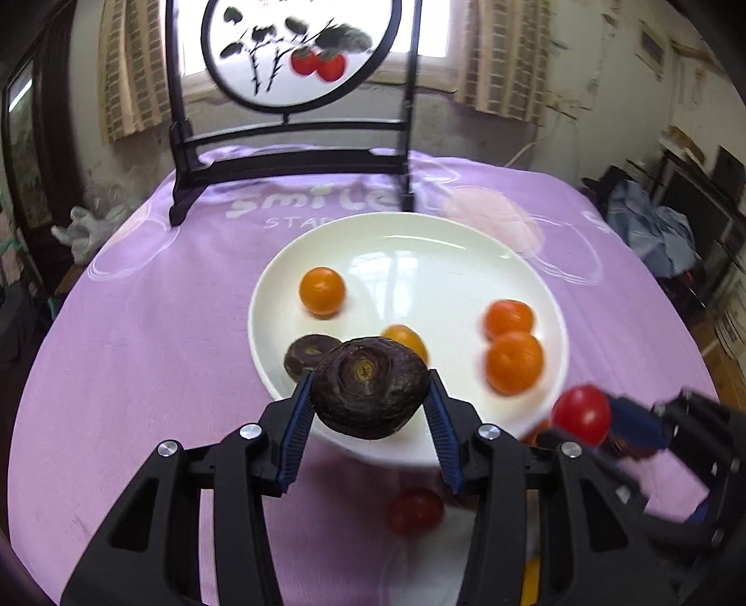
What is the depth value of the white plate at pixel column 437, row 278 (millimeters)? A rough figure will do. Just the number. 271
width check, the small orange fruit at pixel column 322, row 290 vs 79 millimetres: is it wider No.
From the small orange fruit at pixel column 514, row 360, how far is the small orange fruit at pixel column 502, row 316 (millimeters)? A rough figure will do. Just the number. 43
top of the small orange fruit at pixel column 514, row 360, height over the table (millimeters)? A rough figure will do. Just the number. 45
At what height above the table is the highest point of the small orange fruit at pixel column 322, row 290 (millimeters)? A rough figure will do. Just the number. 35
